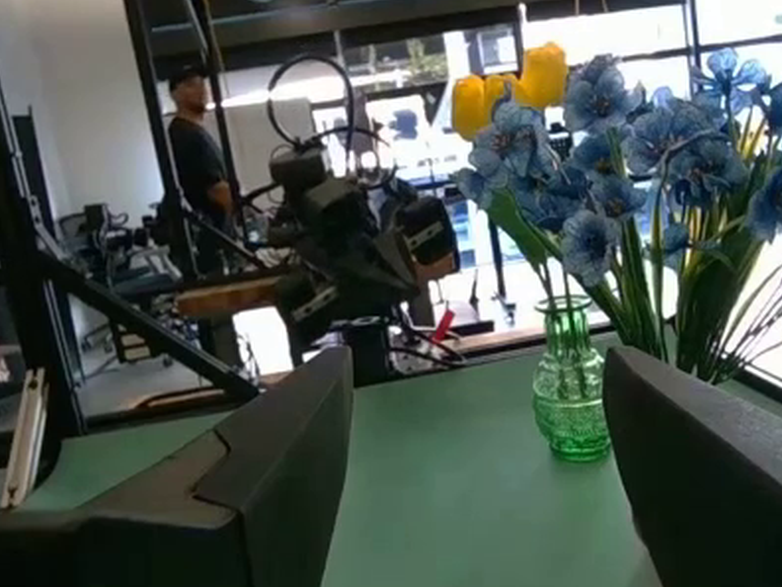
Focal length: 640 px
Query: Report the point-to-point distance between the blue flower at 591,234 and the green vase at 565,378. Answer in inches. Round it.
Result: approximately 11 inches
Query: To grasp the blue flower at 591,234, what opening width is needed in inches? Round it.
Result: approximately 1 inch
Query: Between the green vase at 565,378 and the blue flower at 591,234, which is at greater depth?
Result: the green vase
